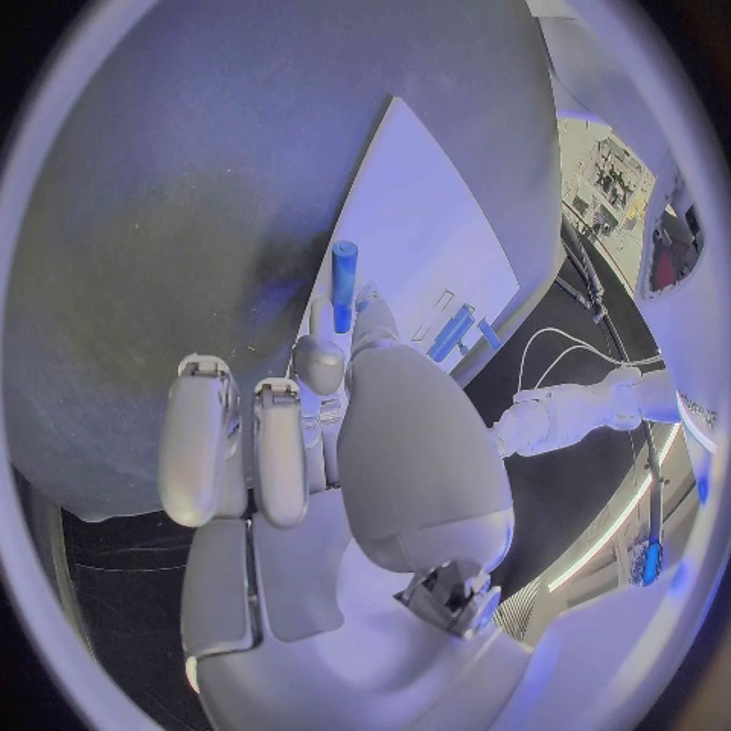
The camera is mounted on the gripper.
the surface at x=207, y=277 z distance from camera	8.7 cm.
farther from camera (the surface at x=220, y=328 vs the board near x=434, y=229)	The board near x=434, y=229.
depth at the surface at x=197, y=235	7.1 cm.
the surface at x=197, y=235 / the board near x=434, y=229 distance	15.0 cm.
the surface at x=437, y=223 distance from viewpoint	13.1 cm.
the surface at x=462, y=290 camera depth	21.0 cm.
